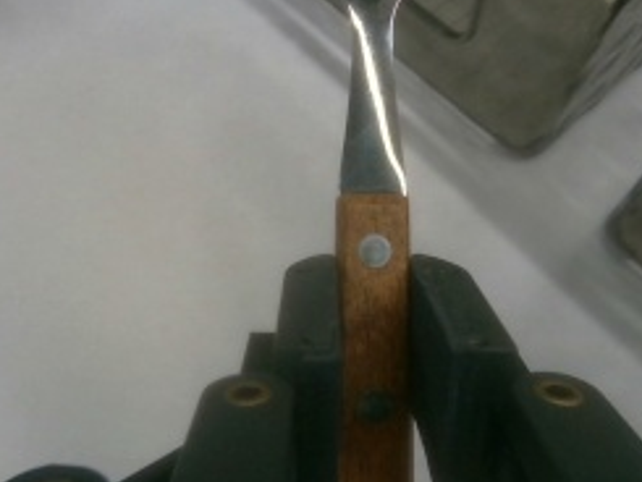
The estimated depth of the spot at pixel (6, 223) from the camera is 204 millimetres.
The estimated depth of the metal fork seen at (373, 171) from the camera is 92 millimetres.
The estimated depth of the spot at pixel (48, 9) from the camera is 244 millimetres.
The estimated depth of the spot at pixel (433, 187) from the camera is 199 millimetres.
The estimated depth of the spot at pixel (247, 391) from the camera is 69 millimetres.
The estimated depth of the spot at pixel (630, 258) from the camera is 184 millimetres.
